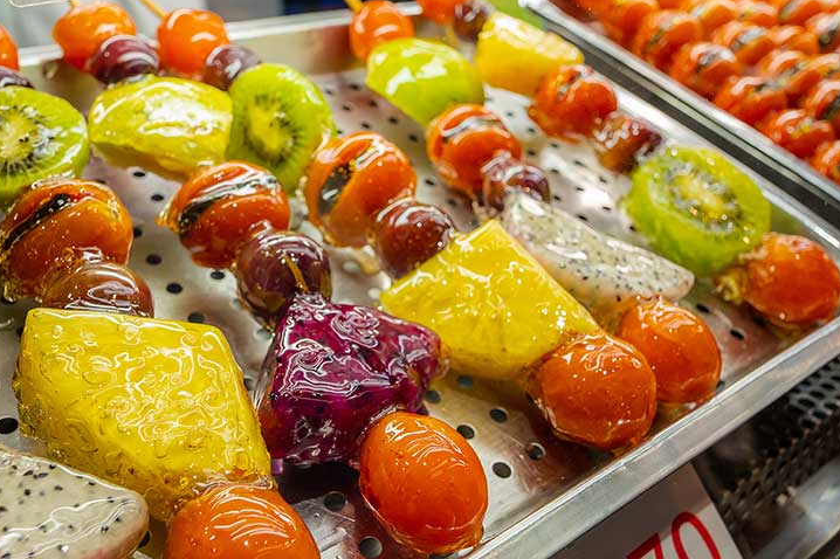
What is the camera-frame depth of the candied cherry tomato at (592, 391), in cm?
25.7
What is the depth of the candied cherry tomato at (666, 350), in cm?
27.9
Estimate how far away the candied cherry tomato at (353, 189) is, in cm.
31.4
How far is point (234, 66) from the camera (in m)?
0.357
